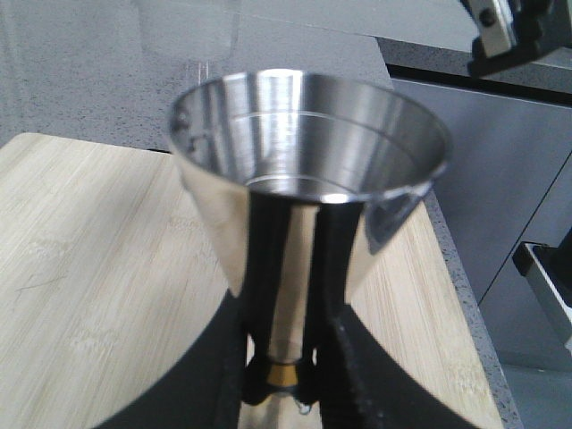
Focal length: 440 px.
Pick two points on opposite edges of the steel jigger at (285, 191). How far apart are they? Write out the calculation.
True size ≈ 7.9 cm
Edges: (285, 70), (286, 393)
Size in pixels = sqrt((286 - 285)^2 + (393 - 70)^2) = 323 px
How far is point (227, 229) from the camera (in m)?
0.077
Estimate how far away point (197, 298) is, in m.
0.208
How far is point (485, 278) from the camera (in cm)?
98.2
